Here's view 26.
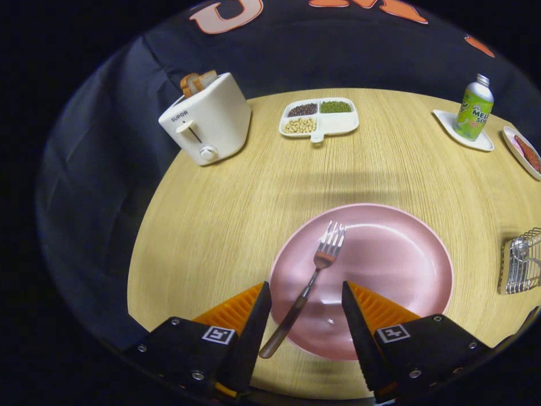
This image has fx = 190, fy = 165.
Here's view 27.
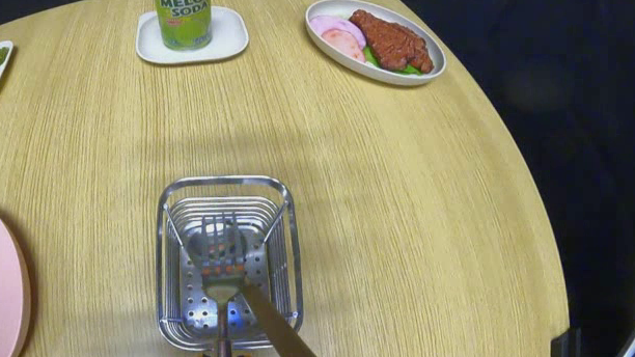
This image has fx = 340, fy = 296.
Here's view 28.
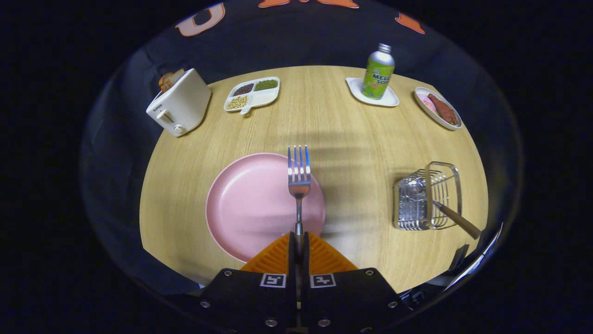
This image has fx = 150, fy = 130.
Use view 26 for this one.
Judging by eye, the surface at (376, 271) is 17.1 cm from the camera.
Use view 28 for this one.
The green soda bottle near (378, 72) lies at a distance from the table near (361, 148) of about 21.6 cm.
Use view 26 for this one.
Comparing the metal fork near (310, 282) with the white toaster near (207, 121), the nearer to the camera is the metal fork.
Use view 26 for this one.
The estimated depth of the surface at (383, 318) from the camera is 7.0 cm.
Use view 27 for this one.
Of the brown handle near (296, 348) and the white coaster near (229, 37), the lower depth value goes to the brown handle.
